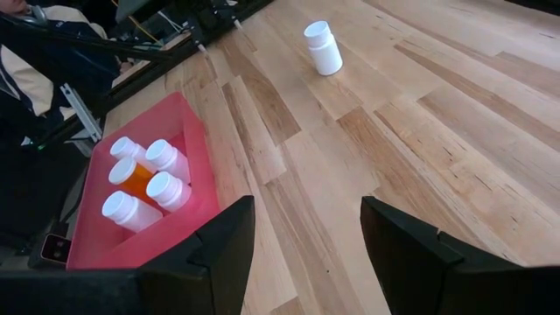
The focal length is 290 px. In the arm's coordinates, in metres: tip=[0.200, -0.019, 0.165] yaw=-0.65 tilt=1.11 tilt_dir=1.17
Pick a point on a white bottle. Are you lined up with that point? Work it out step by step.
White bottle: at (127, 210)
Where the gripper would land if it went straight down: (394, 305)
Gap right in the picture ≈ -0.290 m
Gap up in the picture ≈ 0.124 m
Picture right, in the arm's axes = (cos(yaw), sin(yaw)) = (cos(-0.65), sin(-0.65)) = (0.796, -0.605)
Picture up, in the arm's axes = (-sin(yaw), cos(yaw)) = (0.605, 0.796)
Move = gap right * picture right + gap up * picture up = -0.290 * (0.796, -0.605) + 0.124 * (0.605, 0.796) = (-0.156, 0.274) m
Goal = tip + move = (0.200, -0.019) + (-0.156, 0.274) = (0.044, 0.255) m
Distance to move = sqrt((-0.156)^2 + 0.274^2) = 0.315 m
Lined up (within 0.02 m)? 0.315 >= 0.02, so no
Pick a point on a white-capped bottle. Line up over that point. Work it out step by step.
White-capped bottle: at (125, 148)
Where the gripper would land if it went straight down: (394, 305)
Gap right in the picture ≈ -0.322 m
Gap up in the picture ≈ 0.227 m
Picture right, in the arm's axes = (cos(yaw), sin(yaw)) = (cos(-0.65), sin(-0.65)) = (0.796, -0.605)
Picture up, in the arm's axes = (-sin(yaw), cos(yaw)) = (0.605, 0.796)
Move = gap right * picture right + gap up * picture up = -0.322 * (0.796, -0.605) + 0.227 * (0.605, 0.796) = (-0.119, 0.376) m
Goal = tip + move = (0.200, -0.019) + (-0.119, 0.376) = (0.081, 0.357) m
Distance to move = sqrt((-0.119)^2 + 0.376^2) = 0.394 m
Lined up before moving (within 0.02 m)? 0.394 >= 0.02, so no
